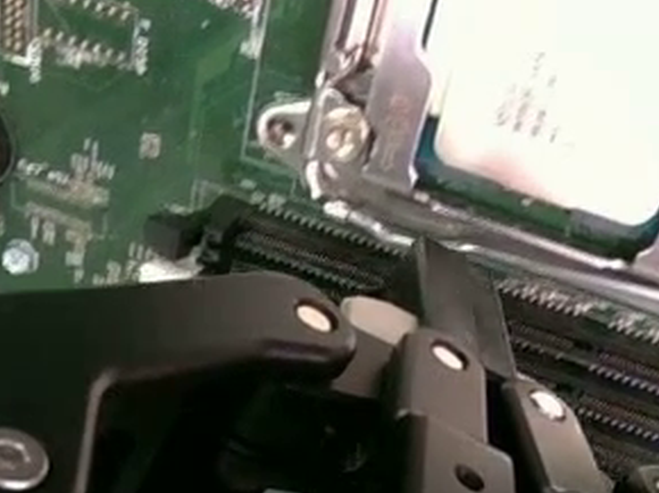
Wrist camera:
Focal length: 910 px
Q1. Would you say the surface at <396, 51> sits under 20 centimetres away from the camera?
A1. yes

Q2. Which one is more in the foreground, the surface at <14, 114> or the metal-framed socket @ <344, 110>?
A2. metal-framed socket @ <344, 110>

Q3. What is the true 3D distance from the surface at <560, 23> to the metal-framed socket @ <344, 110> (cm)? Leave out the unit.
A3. 3.9

